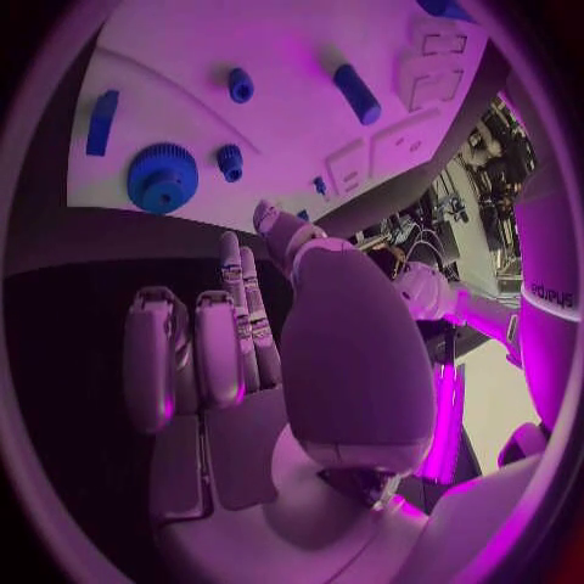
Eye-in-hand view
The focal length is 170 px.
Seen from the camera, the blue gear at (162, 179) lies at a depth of 9.4 cm.
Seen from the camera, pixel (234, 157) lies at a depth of 11.8 cm.
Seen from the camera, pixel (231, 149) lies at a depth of 11.7 cm.
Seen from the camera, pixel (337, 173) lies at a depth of 20.7 cm.
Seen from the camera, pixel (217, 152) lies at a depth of 11.9 cm.
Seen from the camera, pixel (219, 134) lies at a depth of 10.4 cm.
